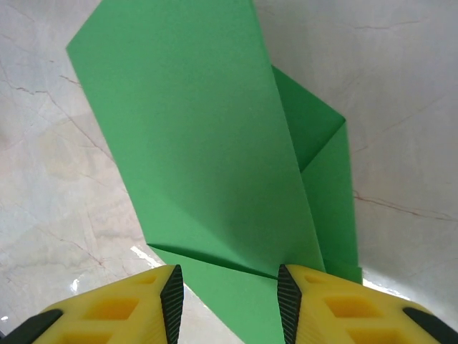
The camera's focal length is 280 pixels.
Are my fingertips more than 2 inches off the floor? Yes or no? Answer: no
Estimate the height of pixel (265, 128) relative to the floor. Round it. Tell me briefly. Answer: Its height is 1 inch.
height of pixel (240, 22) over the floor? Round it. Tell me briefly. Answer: Its height is 1 inch.
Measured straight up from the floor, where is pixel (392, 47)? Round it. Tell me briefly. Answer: It's 0 inches up.
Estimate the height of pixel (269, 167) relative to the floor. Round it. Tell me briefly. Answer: It's 1 inch up.
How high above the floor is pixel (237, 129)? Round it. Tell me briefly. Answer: Its height is 1 inch.
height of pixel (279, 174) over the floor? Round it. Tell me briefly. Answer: Its height is 1 inch.
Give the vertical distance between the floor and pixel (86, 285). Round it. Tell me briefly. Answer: It's 0 inches up.
